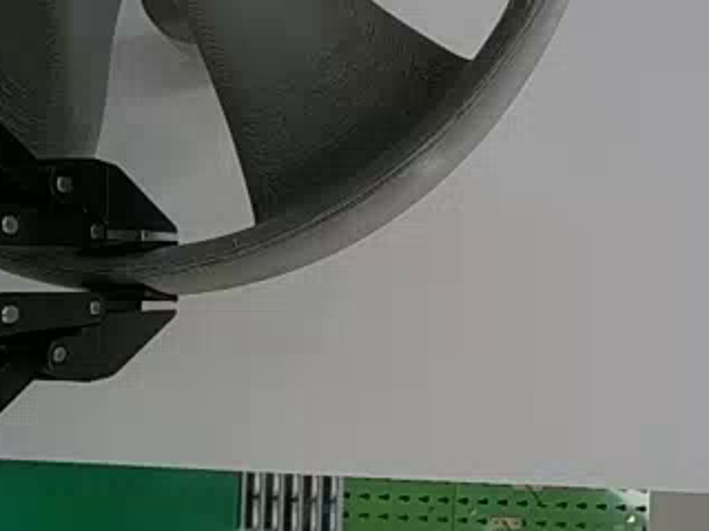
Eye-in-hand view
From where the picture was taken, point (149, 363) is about 33 centimetres away.
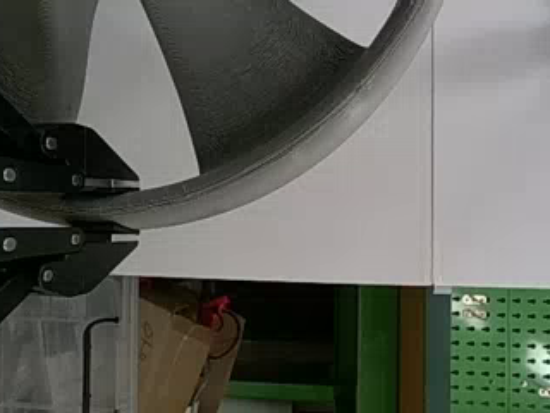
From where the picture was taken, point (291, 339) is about 138 centimetres away.
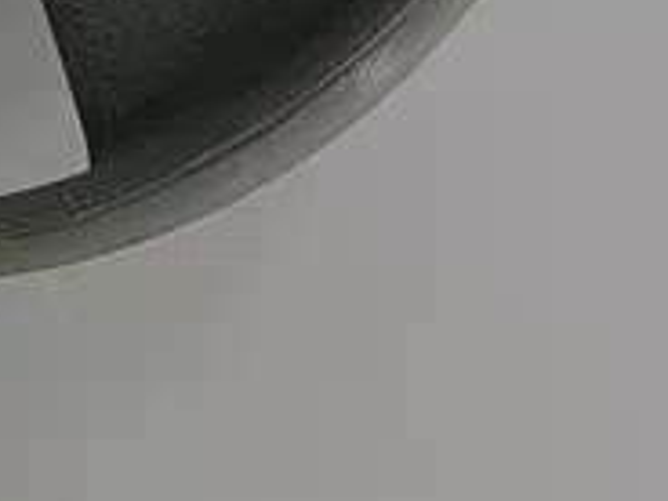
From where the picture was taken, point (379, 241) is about 27 centimetres away.
